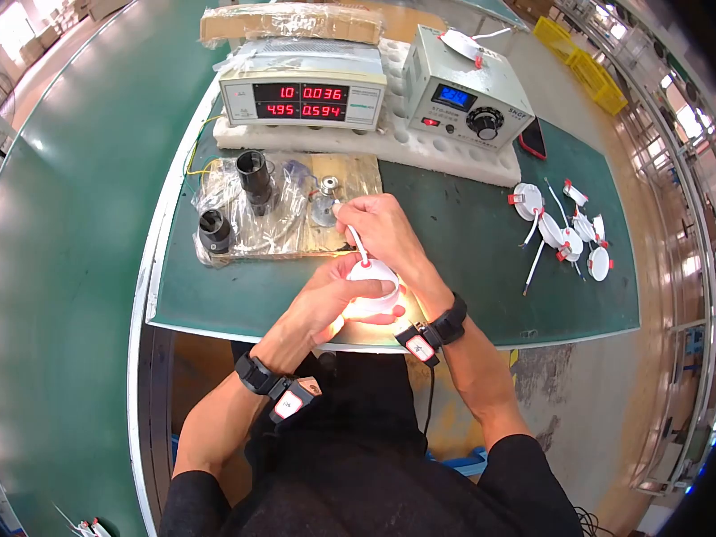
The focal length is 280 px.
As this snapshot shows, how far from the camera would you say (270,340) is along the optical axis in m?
0.277

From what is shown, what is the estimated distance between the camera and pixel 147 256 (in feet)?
1.165

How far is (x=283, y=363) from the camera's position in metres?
0.287

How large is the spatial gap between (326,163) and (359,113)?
4.02 inches

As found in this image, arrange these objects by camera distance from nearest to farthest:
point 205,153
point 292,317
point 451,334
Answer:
point 292,317 < point 451,334 < point 205,153

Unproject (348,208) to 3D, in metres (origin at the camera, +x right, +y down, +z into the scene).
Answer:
(-0.012, -0.074, 0.338)

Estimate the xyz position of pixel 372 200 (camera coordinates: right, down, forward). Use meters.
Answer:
(0.019, -0.085, 0.336)

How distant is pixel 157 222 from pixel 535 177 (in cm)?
74.6

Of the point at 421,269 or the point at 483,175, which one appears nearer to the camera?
the point at 421,269

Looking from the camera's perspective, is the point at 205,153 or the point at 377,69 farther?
the point at 205,153

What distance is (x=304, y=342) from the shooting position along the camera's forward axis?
291 millimetres

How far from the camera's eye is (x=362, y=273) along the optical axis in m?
0.336

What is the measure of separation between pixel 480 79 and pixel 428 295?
1.084 feet

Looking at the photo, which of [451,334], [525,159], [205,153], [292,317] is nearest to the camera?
[292,317]

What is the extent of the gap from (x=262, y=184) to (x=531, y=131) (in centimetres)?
63.3

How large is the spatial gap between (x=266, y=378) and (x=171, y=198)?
0.334m

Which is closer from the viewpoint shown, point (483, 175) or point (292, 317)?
point (292, 317)

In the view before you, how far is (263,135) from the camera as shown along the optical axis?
379 millimetres

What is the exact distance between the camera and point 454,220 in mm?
429

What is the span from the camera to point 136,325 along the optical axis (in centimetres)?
32.7

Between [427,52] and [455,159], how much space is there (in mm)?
185

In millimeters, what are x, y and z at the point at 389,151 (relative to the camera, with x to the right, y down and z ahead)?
(53, -185, 408)

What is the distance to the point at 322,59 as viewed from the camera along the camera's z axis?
28.5 cm
